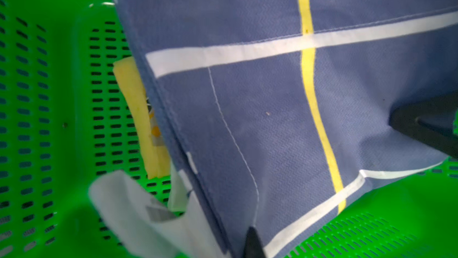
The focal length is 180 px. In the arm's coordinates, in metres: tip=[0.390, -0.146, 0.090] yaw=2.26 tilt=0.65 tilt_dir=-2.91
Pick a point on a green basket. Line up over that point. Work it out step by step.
Green basket: pixel (58, 135)
Where the gripper would land: (239, 220)
Gap right in the picture ~ -0.112 m
Gap up in the picture ~ 0.042 m
Picture right, in the arm's axes = (cos(yaw), sin(yaw)) = (cos(2.26), sin(2.26)) = (-0.636, 0.772)
Picture up, in the arm's axes = (-sin(yaw), cos(yaw)) = (-0.772, -0.636)
Move = gap right * picture right + gap up * picture up = -0.112 * (-0.636, 0.772) + 0.042 * (-0.772, -0.636) = (0.039, -0.113) m
New position = tip + move = (0.390, -0.146) + (0.039, -0.113) = (0.429, -0.259) m
Distance to move = sqrt(0.039**2 + (-0.113)**2) = 0.120 m
Already lined up (within 0.02 m)? 0.120 >= 0.02, so no
